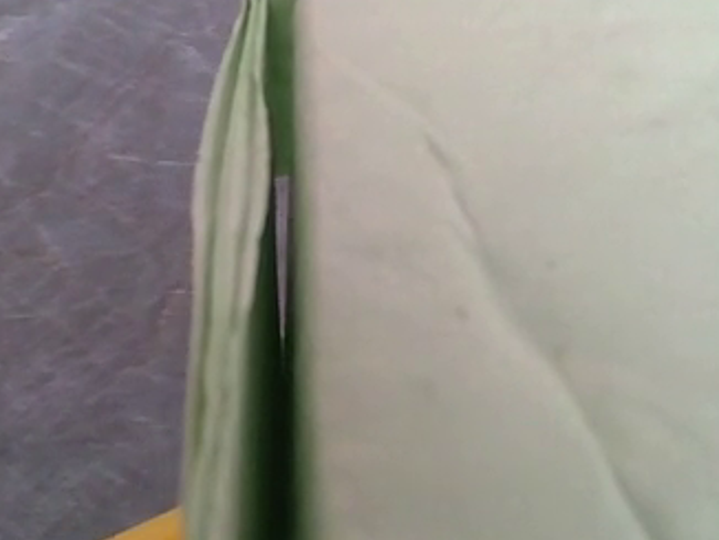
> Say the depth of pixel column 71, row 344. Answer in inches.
8.5in
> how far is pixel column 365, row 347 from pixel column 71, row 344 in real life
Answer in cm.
16.1cm
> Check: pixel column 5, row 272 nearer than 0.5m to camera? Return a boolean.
True
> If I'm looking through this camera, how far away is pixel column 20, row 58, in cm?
26.2cm
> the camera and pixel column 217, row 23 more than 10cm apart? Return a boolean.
True
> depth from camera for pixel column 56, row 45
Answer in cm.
26.9cm
